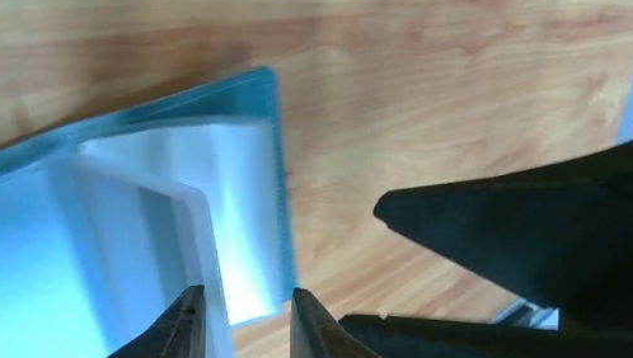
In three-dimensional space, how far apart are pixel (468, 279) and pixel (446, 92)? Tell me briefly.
The 3D distance between pixel (468, 279) and pixel (446, 92) comes to 17.9 centimetres.
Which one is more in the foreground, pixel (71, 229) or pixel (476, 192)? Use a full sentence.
Comparing how far pixel (71, 229) and pixel (476, 192) are from the camera, the nearer is pixel (71, 229).
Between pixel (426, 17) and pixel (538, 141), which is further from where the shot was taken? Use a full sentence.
When pixel (538, 141) and pixel (426, 17) are compared by camera distance, the farther is pixel (538, 141).
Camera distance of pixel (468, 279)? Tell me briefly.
The camera's distance to pixel (468, 279) comes out to 44.6 centimetres.
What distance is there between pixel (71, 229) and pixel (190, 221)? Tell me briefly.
The distance separating pixel (71, 229) and pixel (190, 221) is roughly 5.5 centimetres.
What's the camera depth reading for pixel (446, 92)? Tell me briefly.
Measured from the camera, pixel (446, 92) is 33.2 centimetres away.
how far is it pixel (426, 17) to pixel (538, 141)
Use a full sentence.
Taking depth into account, pixel (426, 17) and pixel (538, 141) are 21.5 centimetres apart.
